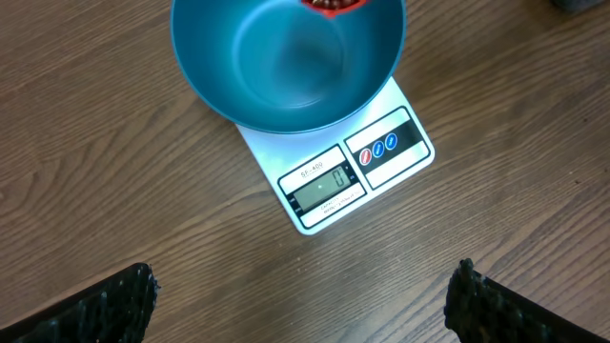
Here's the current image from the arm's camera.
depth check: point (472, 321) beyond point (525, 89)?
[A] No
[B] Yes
A
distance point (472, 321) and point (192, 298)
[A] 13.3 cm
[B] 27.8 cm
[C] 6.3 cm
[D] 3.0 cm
B
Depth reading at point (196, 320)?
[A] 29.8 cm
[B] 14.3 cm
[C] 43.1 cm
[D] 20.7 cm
A
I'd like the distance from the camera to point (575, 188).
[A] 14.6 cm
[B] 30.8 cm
B
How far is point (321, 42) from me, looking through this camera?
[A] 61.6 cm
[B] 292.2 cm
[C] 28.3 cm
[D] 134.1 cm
C
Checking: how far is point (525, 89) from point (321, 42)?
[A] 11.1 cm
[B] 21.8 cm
B
